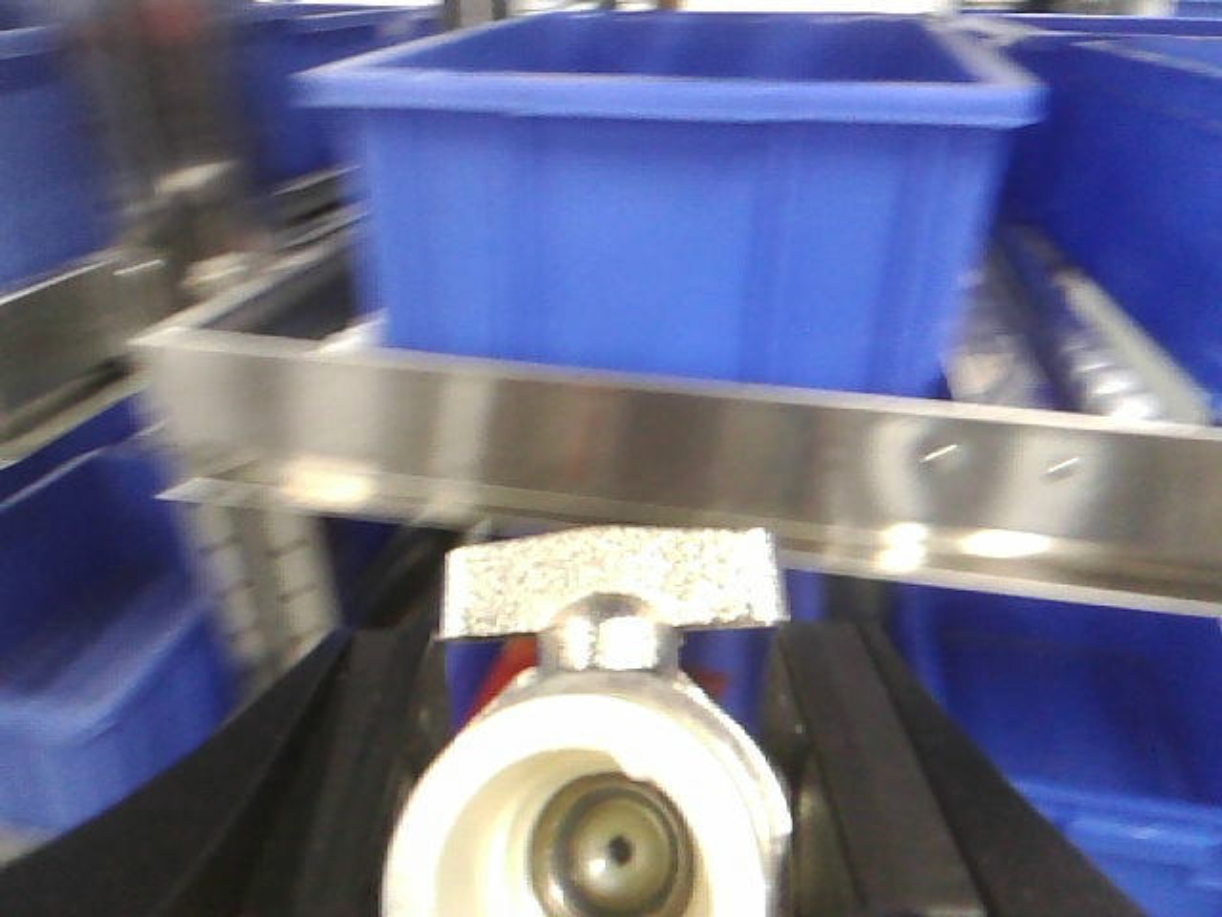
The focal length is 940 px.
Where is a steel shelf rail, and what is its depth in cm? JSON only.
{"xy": [669, 449], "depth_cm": 49.1}
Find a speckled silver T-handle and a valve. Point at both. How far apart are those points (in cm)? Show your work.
Speckled silver T-handle: at (611, 579), depth ≈ 11.3 cm
Valve: at (594, 805), depth ≈ 10.2 cm
Gap in the image plane ≈ 2.2 cm
Depth gap = 11.3 - 10.2 = 1.1 cm
Total distance = √(gap in the image plane² + depth gap²) = √(2.2² + 1.1²) = 2.5 cm
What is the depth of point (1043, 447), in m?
0.45
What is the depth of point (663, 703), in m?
0.10
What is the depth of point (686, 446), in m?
0.49
